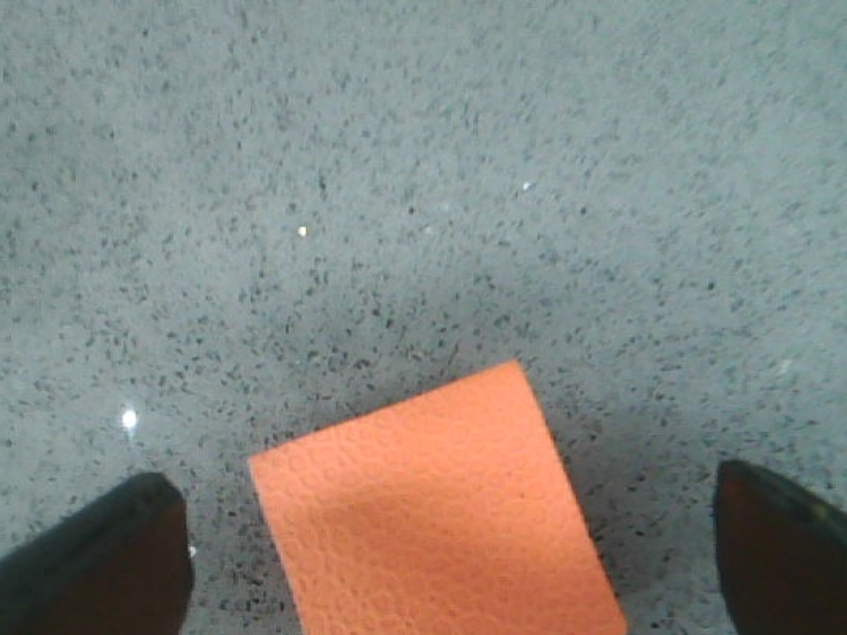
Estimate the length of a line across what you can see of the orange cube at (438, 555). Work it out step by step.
Real size ≈ 5.7 cm
Opposite edges: (299, 611), (575, 501)
Size in pixels = √((575 - 299)² + (611 - 501)²) = 297 px
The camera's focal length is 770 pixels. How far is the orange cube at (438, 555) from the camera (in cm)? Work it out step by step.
Depth = focal length · real size / size in pixels = 770 · 5.7 / 297 = 14.8 cm
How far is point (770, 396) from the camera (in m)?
0.228
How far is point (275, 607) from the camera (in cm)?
20.2
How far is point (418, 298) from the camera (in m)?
0.232
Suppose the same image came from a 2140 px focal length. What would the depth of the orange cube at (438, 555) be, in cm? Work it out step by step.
Depth = focal length · real size / size in pixels = 2140 · 5.7 / 297 = 41.1 cm
